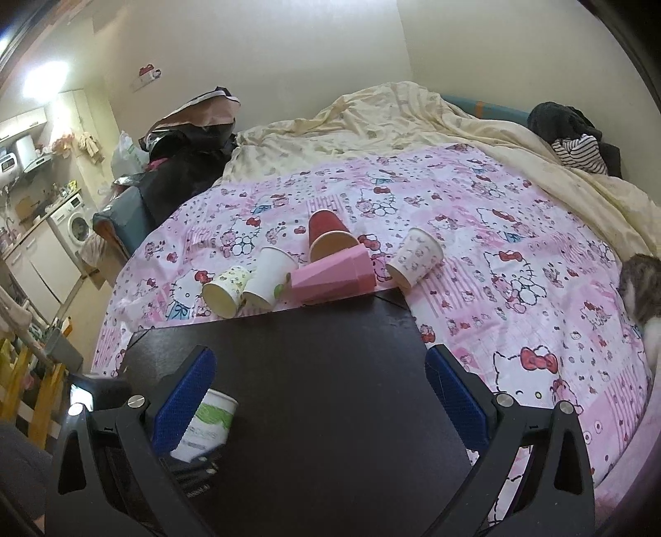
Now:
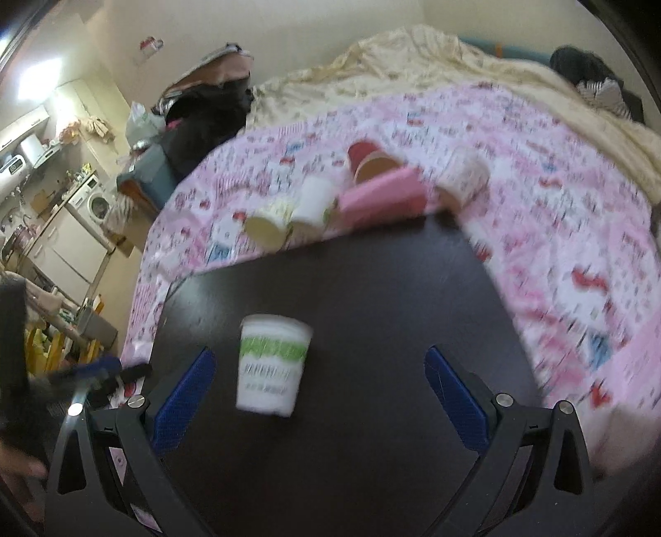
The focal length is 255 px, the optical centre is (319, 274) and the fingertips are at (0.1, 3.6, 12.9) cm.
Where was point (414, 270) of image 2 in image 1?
[356, 352]
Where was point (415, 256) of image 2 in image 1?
[361, 336]
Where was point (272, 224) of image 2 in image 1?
[227, 293]
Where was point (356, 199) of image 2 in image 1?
[307, 277]
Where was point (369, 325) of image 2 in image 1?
[308, 403]
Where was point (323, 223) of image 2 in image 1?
[274, 297]
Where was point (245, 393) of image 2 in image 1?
[186, 449]
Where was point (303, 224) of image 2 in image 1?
[255, 296]
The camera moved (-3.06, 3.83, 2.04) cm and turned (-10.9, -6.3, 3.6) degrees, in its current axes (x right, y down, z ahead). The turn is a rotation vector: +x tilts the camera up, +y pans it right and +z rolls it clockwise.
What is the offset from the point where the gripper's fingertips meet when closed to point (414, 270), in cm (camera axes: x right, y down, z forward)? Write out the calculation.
In image 1: (356, 352)
Lens distortion: too large to triangulate
Depth by eye ≈ 29.7 cm
Right of the camera ≈ 11.6 cm
Down from the camera ≈ -0.5 cm
Offset = (right, down, depth) − fingertips = (11.6, -0.5, 29.7) − (0.1, 3.6, 12.9) = (11.5, -4.1, 16.8) cm
If I closed now, would that point be between the fingertips? no
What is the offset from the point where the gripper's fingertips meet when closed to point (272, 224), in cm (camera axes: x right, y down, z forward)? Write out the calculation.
In image 1: (227, 293)
Lens distortion: too large to triangulate
Depth by eye ≈ 36.4 cm
Right of the camera ≈ -6.9 cm
Down from the camera ≈ -7.3 cm
Offset = (right, down, depth) − fingertips = (-6.9, -7.3, 36.4) − (0.1, 3.6, 12.9) = (-7.0, -10.9, 23.5) cm
If I closed now, would that point be between the fingertips? no
